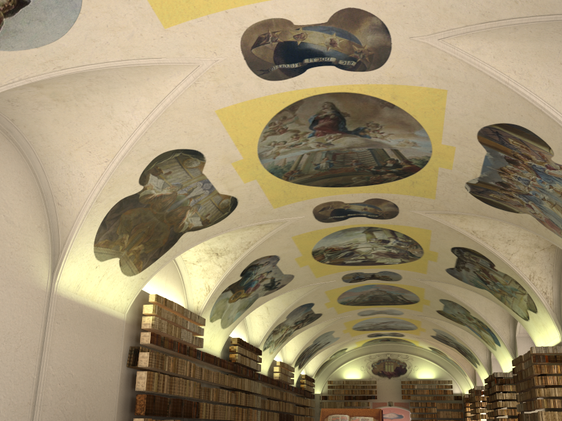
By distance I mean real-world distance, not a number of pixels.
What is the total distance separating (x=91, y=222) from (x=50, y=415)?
377cm

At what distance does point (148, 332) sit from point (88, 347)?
2.21m

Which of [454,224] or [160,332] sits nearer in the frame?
[160,332]

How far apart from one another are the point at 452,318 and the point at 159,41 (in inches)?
896

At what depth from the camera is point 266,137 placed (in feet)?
41.4

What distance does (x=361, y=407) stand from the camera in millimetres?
41164

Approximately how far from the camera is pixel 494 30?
874 centimetres

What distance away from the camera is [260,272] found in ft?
66.5

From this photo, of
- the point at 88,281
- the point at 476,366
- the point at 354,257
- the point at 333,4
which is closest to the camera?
the point at 333,4

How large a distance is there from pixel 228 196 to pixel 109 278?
3377mm

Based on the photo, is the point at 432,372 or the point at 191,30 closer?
the point at 191,30

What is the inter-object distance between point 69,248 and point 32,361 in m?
2.24

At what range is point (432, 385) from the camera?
131ft

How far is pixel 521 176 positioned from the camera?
12215mm

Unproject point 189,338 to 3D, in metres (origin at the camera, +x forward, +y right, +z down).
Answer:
(17.28, -2.66, 3.70)

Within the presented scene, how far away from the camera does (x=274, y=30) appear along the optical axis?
31.1 ft

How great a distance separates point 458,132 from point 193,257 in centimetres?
946

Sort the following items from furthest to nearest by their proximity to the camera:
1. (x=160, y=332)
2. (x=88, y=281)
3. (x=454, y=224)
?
(x=454, y=224), (x=160, y=332), (x=88, y=281)

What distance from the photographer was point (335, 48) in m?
9.92

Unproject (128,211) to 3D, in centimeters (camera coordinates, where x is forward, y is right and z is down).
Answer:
(1276, -323, 3)

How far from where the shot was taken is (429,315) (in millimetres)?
29996

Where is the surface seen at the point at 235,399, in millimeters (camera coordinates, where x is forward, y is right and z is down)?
(21529, -1642, 6863)
